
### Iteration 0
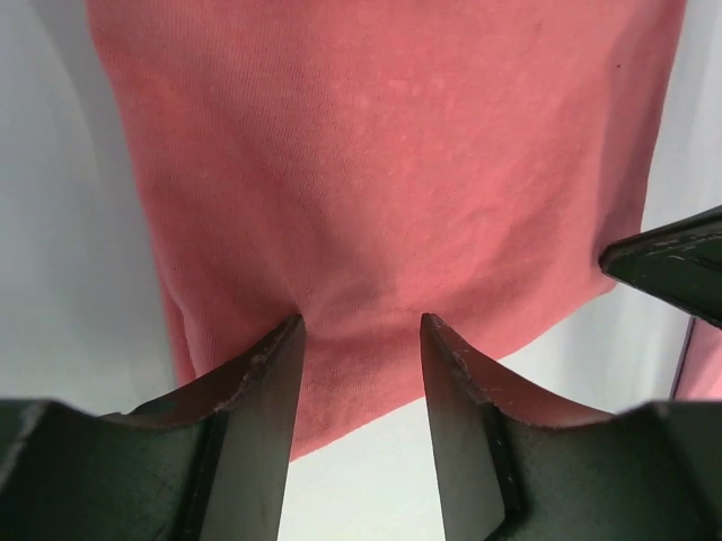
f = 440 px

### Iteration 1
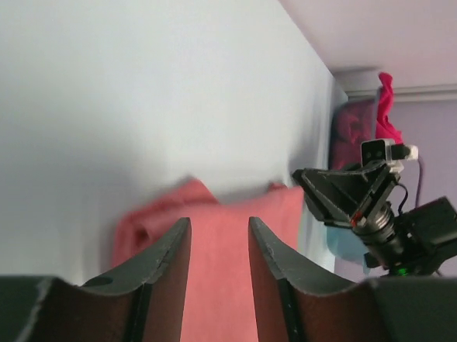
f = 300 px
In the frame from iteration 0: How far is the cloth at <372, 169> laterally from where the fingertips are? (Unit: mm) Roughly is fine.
right 6 mm
